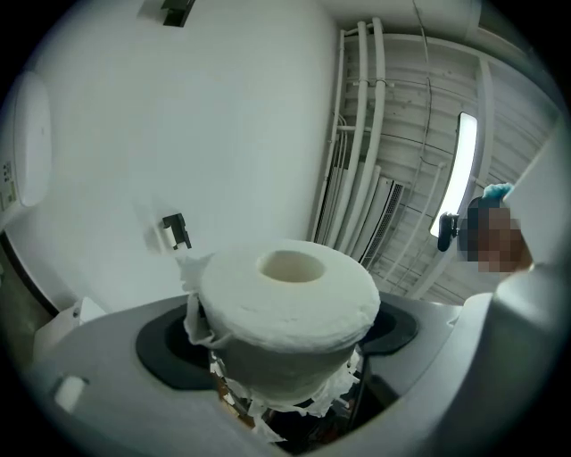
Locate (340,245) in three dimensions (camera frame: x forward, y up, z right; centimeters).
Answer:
(171.4, -24.1, 73.8)

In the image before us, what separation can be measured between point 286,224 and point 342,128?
4.082 ft

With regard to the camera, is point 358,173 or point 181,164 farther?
point 358,173

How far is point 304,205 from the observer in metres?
1.564

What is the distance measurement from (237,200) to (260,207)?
8.95 inches

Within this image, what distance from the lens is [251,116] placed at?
688 millimetres

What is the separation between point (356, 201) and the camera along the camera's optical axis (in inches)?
54.99

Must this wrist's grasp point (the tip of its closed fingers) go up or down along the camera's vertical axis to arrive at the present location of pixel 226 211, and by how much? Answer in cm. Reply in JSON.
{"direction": "up", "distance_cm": 16.0}

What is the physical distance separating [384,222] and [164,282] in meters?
2.125

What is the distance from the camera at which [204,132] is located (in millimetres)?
554

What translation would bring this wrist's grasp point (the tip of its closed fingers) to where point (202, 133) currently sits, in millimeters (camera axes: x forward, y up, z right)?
(440, 541, -435)

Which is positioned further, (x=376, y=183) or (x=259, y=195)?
(x=376, y=183)

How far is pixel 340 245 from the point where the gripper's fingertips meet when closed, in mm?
1768

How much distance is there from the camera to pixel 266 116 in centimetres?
75.7

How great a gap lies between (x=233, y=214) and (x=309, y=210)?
1.033 metres

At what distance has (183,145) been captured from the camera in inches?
20.02

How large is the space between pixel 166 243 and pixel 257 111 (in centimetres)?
98.1

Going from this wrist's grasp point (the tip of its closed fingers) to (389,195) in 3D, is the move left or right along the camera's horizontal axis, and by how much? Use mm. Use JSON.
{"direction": "right", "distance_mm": 1109}

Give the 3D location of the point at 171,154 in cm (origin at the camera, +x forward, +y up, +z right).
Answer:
(48.8, 35.0, -54.8)

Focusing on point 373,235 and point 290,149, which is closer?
point 290,149

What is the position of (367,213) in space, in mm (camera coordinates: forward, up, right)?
(1441, 157, 967)

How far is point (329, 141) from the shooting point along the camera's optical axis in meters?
1.328

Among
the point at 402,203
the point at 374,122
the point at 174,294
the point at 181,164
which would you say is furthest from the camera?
the point at 402,203

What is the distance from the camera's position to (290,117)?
2.924 feet

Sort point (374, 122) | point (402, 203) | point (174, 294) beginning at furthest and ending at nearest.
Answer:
point (402, 203) → point (374, 122) → point (174, 294)

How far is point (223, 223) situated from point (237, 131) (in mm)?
596

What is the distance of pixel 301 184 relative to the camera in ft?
4.409
